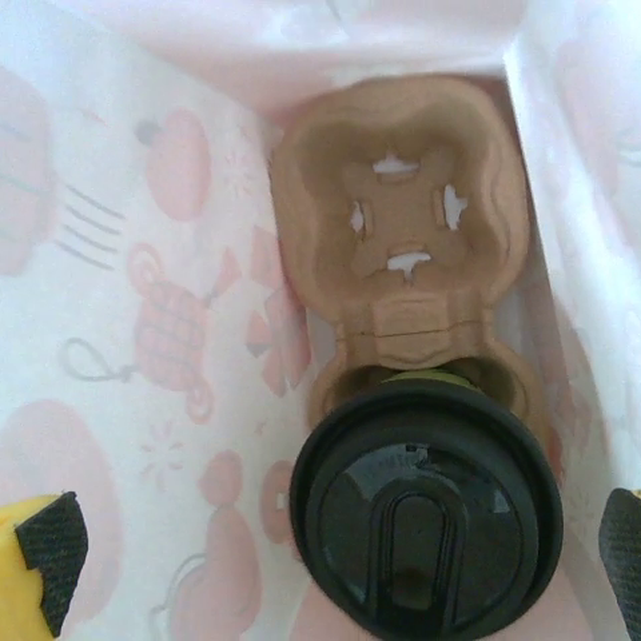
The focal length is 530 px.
Operator: Measuring x from the photo's centre, increasing to the left, is the black-lidded green takeout coffee's horizontal error negative or positive?
Robot: negative
Operator: If one arm comes in from the left edge of the photo and another from the right, which arm is farther from the black-lidded green takeout coffee, right or left?
Robot: left
Operator: Is `depth(the brown pulp cup carrier) - depth(the black-lidded green takeout coffee)` positive or negative?
Robot: positive
